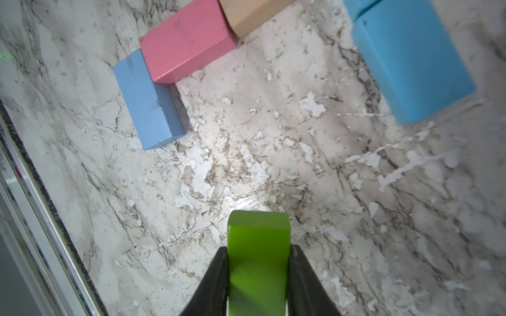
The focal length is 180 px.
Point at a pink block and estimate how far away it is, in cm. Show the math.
Location: (194, 37)
Edge pixels: (146, 63), (225, 17)
Apparent size = sqrt((225 - 146)**2 + (63 - 17)**2) = 91 px
True size ~ 6.1 cm
Depth = focal length * true size / apparent size = 180 * 6.1 / 91 = 12.1 cm
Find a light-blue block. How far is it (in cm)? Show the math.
Location: (148, 100)
Edge pixels: (127, 106), (168, 90)
Apparent size = sqrt((168 - 127)**2 + (106 - 90)**2) = 44 px
True size ~ 3.2 cm
Depth = focal length * true size / apparent size = 180 * 3.2 / 44 = 13.1 cm
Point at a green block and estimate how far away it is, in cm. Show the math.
Location: (259, 231)
Edge pixels: (228, 263), (288, 263)
Apparent size = 288 - 228 = 60 px
True size ~ 2.8 cm
Depth = focal length * true size / apparent size = 180 * 2.8 / 60 = 8.4 cm
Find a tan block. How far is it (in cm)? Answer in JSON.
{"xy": [246, 13], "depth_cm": 10.2}
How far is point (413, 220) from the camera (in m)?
0.109
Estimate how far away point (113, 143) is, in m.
0.157
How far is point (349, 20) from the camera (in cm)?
10.2
